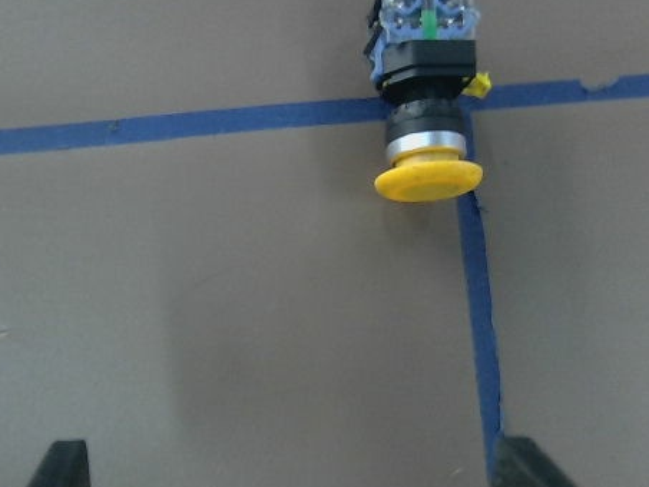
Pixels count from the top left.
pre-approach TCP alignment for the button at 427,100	Right by 5.4cm, up by 9.2cm
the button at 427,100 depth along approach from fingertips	10.5cm
